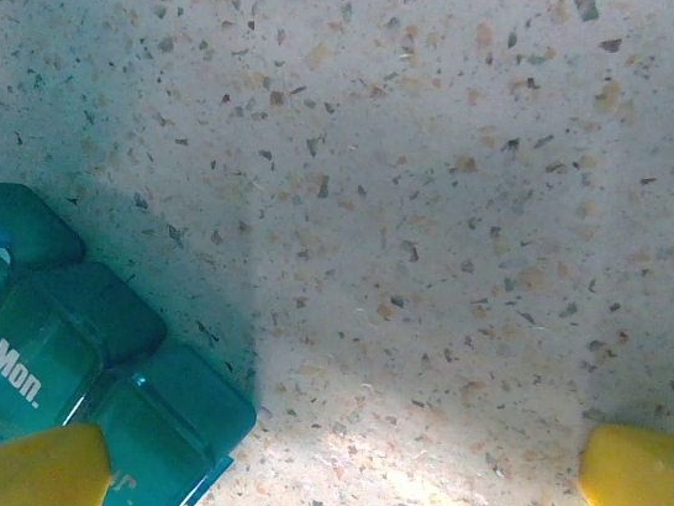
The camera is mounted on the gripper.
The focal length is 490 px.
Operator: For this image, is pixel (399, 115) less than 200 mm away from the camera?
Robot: yes
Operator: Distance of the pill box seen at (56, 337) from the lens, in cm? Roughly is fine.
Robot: 10 cm
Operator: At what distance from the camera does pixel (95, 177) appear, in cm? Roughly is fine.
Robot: 12 cm
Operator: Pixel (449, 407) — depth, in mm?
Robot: 97 mm
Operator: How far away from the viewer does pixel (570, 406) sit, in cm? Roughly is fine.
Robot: 9 cm
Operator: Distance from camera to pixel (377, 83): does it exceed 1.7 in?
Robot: yes
